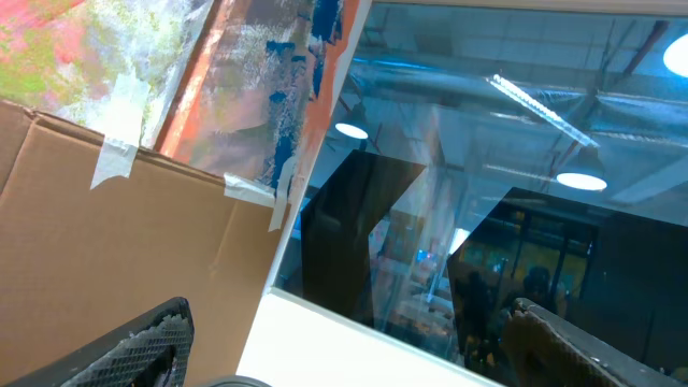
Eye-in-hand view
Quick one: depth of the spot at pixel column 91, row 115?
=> 0.453 m.
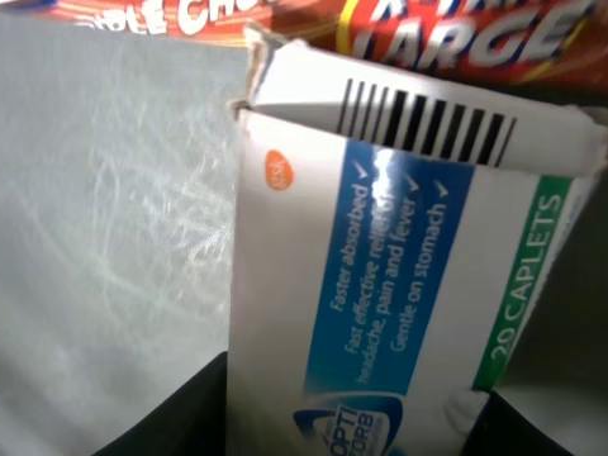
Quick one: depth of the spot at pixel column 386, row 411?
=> 0.064 m.
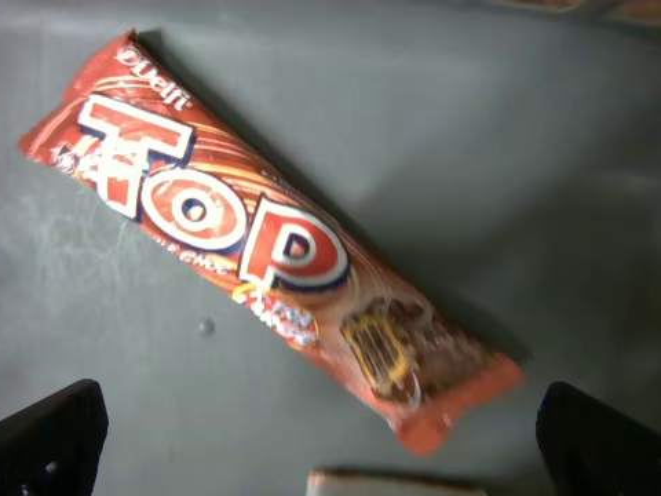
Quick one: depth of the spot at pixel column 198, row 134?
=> 0.132 m.
